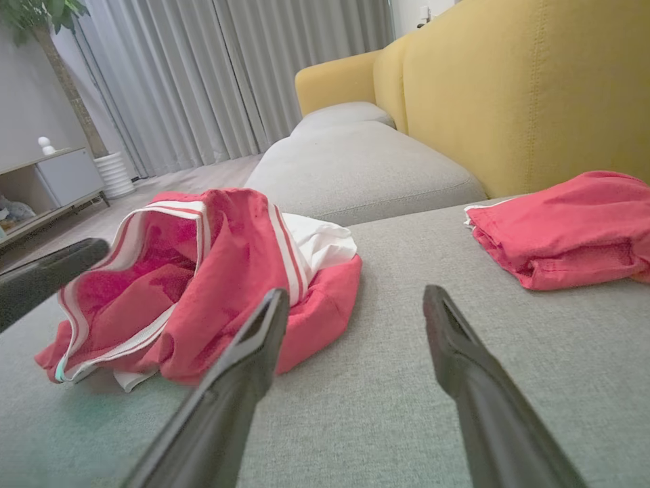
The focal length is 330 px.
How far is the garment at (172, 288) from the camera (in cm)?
24.7
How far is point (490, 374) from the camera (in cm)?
7.3
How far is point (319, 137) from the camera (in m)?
1.171
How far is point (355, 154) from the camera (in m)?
0.852
